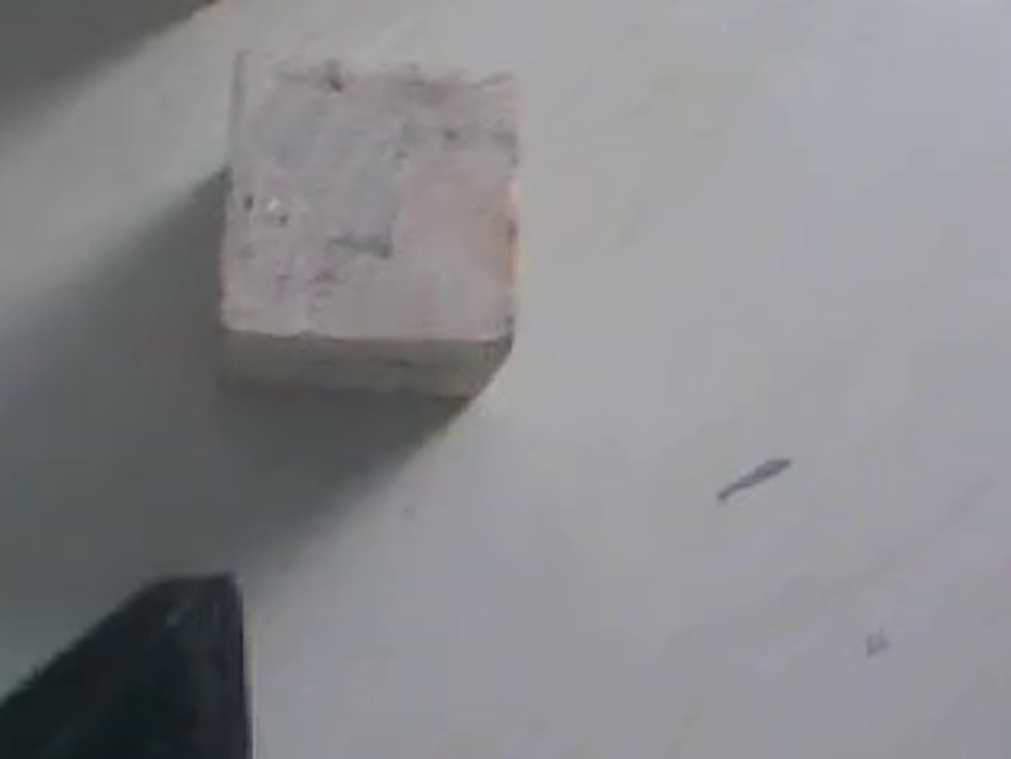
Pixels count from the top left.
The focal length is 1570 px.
The width across the smallest cube works out to 0.038 m.
The camera's distance to the smallest cube comes out to 0.211 m.
